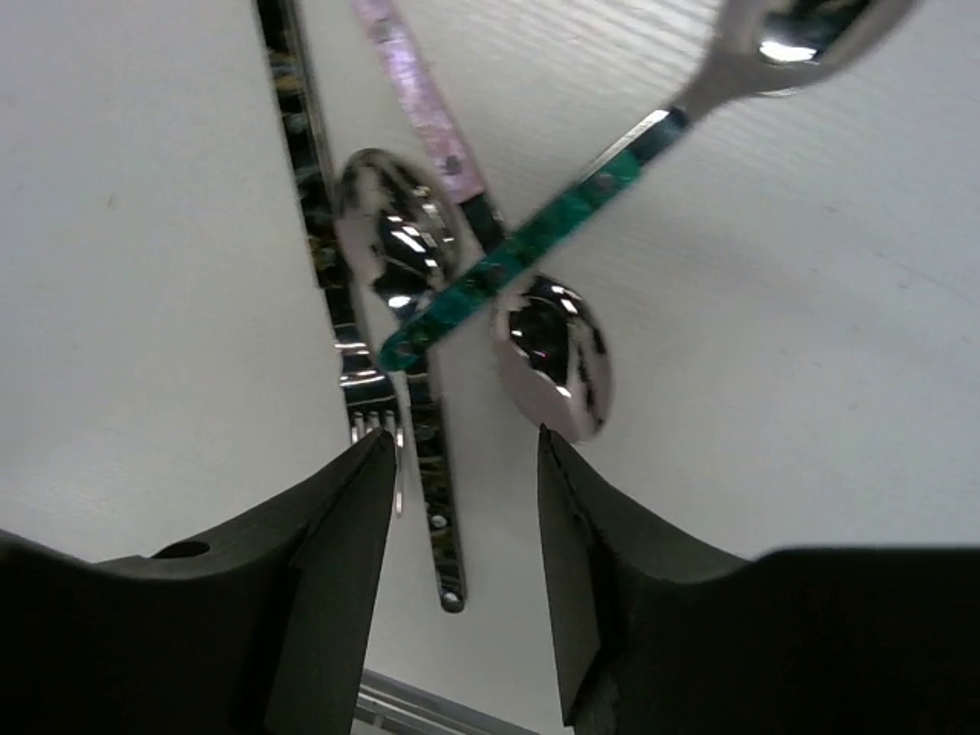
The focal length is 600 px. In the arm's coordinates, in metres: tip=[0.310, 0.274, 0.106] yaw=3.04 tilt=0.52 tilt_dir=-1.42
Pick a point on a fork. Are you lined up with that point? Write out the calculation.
Fork: at (369, 389)
Where the gripper would land: (503, 344)
Gap right in the image ≈ -0.056 m
Gap up in the image ≈ -0.028 m
Image right, in the arm's axes = (cos(yaw), sin(yaw)) = (cos(3.04), sin(3.04)) = (-0.995, 0.101)
Image up, in the arm's axes = (-sin(yaw), cos(yaw)) = (-0.101, -0.995)
Move = gap right × image right + gap up × image up = -0.056 × (-0.995, 0.101) + (-0.028) × (-0.101, -0.995) = (0.059, 0.022) m
New position = tip + move = (0.310, 0.274) + (0.059, 0.022) = (0.369, 0.296) m
Distance to move = √(0.059² + 0.022²) = 0.063 m
Lined up (within 0.02 m)? 0.063 ≥ 0.02, so no
